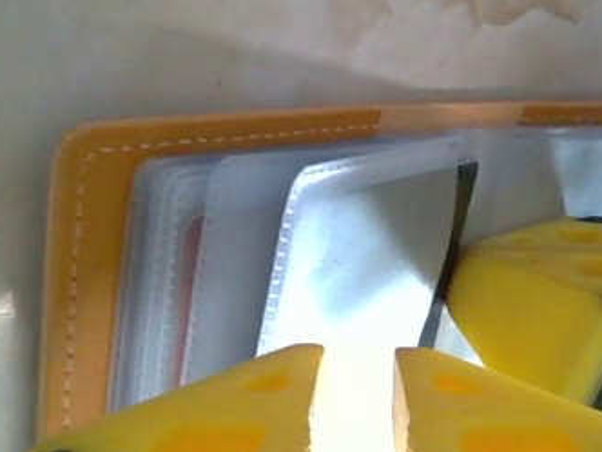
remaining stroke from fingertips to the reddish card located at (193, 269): 1.8 centimetres
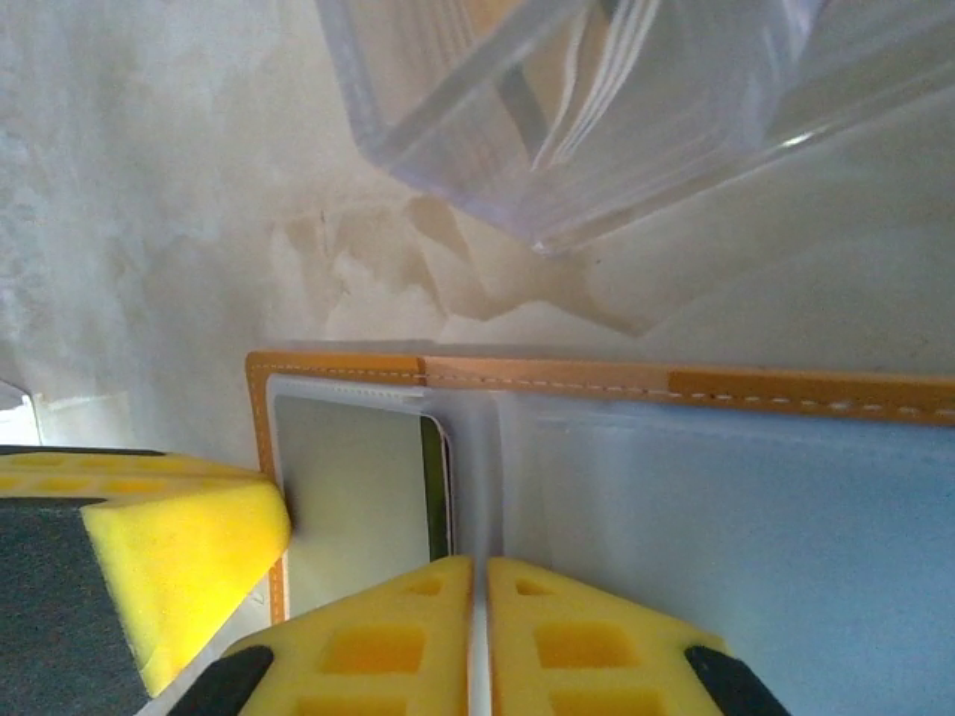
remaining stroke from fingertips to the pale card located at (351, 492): 2.8 centimetres
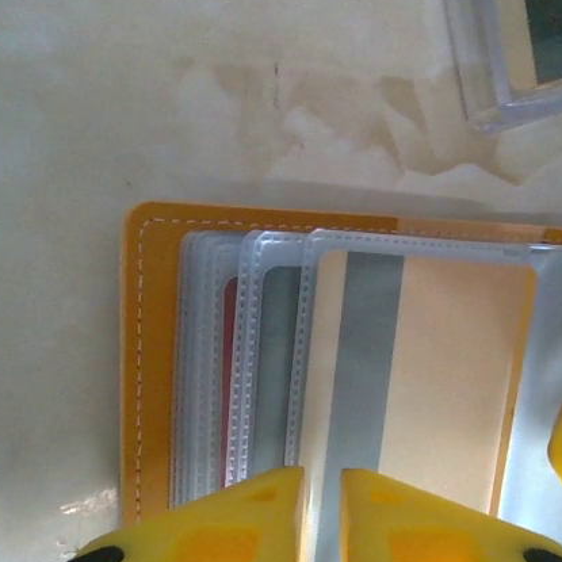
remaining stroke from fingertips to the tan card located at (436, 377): 3.5 centimetres
